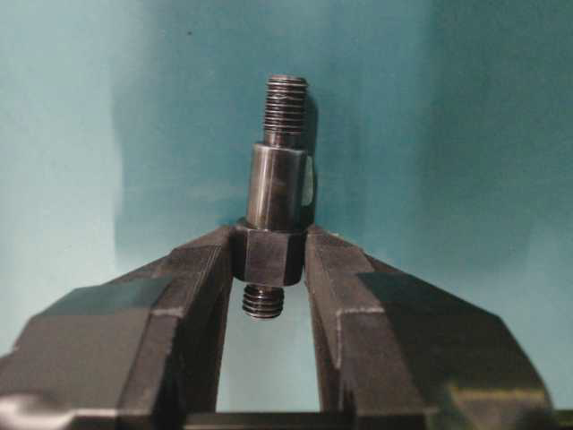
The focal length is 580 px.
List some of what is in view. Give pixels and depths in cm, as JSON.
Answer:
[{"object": "shaft", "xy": [273, 216], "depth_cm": 15.6}]

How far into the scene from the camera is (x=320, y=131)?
14.8 cm

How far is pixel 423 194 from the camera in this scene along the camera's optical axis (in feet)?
0.507

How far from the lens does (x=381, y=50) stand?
0.143 m

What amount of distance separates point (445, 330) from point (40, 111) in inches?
4.57

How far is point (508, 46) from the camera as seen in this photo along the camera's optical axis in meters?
0.142

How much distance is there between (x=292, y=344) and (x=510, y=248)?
67mm

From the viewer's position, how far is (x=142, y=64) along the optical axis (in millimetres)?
143

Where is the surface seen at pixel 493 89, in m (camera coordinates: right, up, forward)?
(0.053, 0.034, 0.146)

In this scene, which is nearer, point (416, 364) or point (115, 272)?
point (416, 364)

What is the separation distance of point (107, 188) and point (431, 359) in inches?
4.24

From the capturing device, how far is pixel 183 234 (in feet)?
0.516

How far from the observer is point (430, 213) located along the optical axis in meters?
0.156

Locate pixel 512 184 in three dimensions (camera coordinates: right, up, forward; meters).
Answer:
(0.061, 0.010, 0.154)

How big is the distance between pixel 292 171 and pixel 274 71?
27mm

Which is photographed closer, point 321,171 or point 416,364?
point 416,364

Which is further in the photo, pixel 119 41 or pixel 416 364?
pixel 119 41

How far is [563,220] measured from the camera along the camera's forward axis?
15.8 cm
